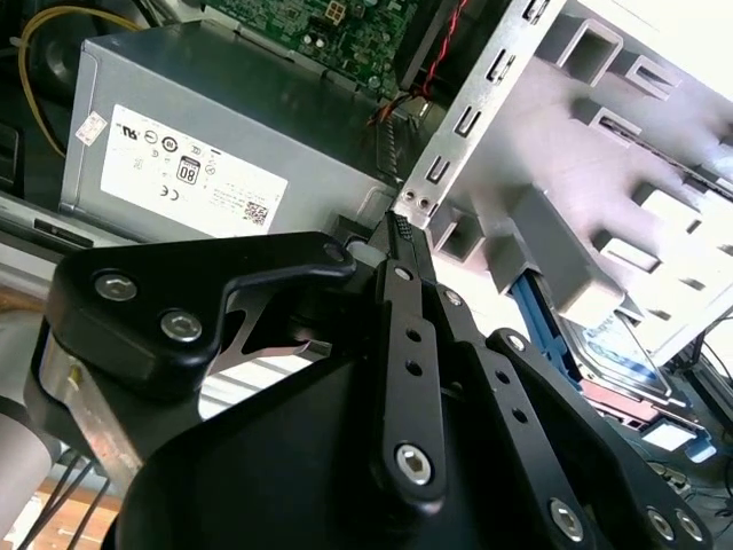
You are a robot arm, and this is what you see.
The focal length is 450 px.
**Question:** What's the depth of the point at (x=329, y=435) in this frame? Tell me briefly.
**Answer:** Somewhere near 7.1 centimeters.

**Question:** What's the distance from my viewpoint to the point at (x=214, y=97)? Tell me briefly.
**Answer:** 18.8 centimeters from the camera.

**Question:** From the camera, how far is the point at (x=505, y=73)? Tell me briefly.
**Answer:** Roughly 16.2 centimeters.

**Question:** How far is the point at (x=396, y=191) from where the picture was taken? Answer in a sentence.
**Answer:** It's 20.3 centimeters away.

